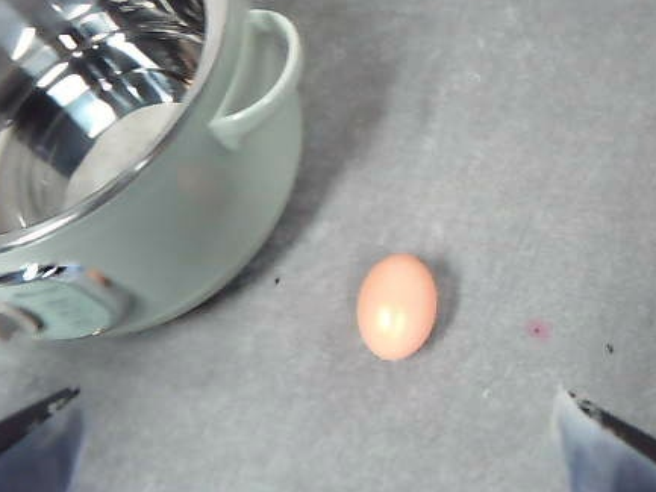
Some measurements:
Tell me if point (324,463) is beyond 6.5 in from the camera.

Yes

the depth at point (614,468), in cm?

Roughly 10.5 cm.

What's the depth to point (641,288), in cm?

Roughly 35.8 cm.

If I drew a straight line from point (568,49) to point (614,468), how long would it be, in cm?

That's roughly 38.2 cm.

